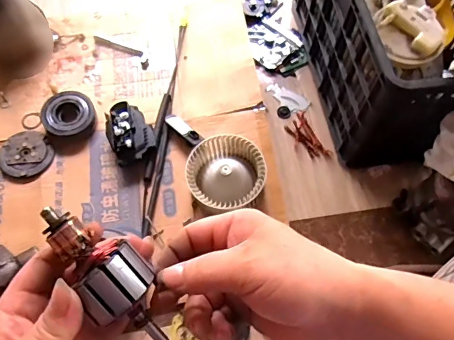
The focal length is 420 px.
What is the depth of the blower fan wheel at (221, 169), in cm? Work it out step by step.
Endpoints: (185, 174), (266, 174)
Actual size: about 15.3 cm
Size in pixels = 266 - 185 = 81 px
Distance from the camera = focal length * actual size / size in pixels = 420 * 15.3 / 81 = 79.3 cm
